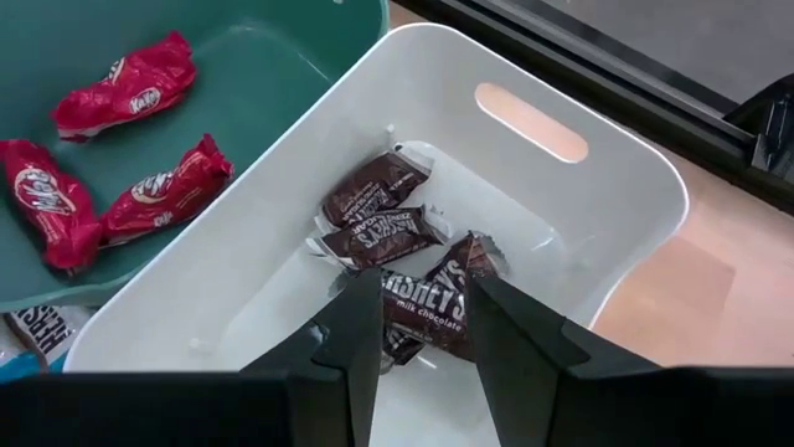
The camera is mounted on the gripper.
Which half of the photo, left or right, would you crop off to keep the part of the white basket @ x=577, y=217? left
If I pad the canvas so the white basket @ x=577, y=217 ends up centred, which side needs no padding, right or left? left
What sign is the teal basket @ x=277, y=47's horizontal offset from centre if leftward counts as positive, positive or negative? positive
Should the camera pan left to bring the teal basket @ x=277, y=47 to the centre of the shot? yes
